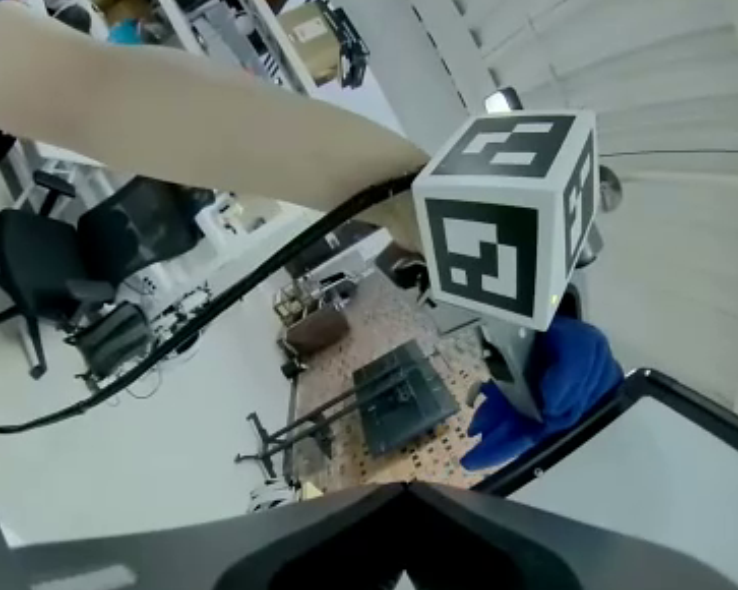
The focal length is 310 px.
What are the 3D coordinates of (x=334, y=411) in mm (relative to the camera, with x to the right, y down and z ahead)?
(-304, 975, 2473)

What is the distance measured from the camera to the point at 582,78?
3.697 ft

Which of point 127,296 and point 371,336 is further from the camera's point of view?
point 371,336

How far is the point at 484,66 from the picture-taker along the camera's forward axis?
57.17 inches

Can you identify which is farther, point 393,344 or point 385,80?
point 393,344

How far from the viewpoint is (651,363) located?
1.39 metres

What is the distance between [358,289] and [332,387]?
2465 mm

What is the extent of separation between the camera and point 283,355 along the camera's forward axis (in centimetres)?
395.0

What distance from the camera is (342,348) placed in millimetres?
3746

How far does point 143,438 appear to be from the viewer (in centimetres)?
140.4

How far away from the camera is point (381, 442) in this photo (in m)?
1.85

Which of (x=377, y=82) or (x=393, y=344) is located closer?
(x=377, y=82)

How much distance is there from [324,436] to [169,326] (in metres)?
1.35

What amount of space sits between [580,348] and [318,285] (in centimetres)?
494.4

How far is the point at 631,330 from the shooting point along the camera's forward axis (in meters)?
1.50

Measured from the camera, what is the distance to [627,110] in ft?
3.26

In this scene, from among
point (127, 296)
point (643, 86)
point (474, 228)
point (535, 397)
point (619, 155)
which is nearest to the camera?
point (474, 228)

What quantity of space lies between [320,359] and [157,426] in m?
2.37

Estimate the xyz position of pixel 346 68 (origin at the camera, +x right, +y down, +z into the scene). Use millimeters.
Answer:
(-142, -1239, 1526)

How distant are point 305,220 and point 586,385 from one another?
2884 mm

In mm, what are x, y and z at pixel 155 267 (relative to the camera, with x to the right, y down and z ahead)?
(-1151, -171, 1527)

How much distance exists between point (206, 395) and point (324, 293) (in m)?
2.75

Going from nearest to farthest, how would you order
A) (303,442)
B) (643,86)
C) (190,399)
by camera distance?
1. (643,86)
2. (190,399)
3. (303,442)
